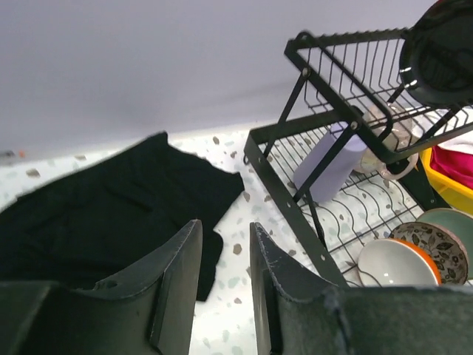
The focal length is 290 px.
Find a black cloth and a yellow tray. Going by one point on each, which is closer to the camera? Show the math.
Black cloth: pixel (76, 231), depth ~ 40.1 cm
Yellow tray: pixel (457, 195), depth ~ 57.9 cm
Depths: 40.1 < 57.9
Answer: black cloth
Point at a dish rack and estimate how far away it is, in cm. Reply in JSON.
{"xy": [383, 206], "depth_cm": 57.1}
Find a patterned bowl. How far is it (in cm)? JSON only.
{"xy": [440, 244], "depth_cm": 46.2}
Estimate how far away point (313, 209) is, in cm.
42.3
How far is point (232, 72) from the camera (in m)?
0.521
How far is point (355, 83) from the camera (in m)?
0.300
